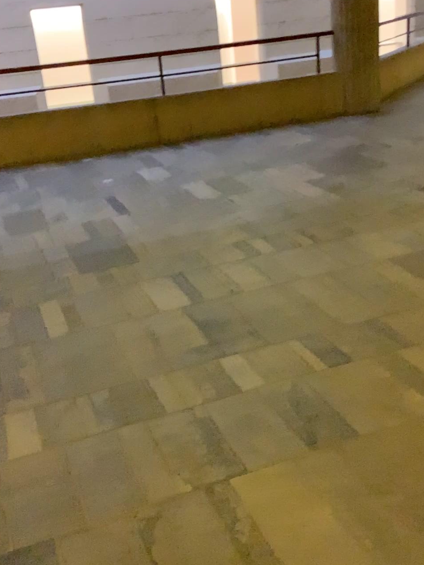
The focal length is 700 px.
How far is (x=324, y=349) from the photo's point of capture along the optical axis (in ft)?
9.65

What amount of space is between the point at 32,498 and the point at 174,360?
94 cm

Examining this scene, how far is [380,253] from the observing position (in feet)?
12.9

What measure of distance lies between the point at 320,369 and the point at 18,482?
3.94ft

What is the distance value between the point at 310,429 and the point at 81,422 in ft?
2.74

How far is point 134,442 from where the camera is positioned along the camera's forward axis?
2446 mm

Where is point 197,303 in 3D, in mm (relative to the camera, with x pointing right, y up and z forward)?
(-71, -105, 3515)

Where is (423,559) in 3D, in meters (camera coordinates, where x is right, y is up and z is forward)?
(0.55, -0.72, 1.83)

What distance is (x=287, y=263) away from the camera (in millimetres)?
3919

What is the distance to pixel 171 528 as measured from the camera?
2024 mm

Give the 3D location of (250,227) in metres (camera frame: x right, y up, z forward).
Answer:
(0.25, 0.36, 4.59)

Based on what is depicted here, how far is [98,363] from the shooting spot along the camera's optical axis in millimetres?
3026

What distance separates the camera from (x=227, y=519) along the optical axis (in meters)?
2.04

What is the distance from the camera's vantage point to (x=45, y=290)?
388 cm

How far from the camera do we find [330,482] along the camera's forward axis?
7.05ft
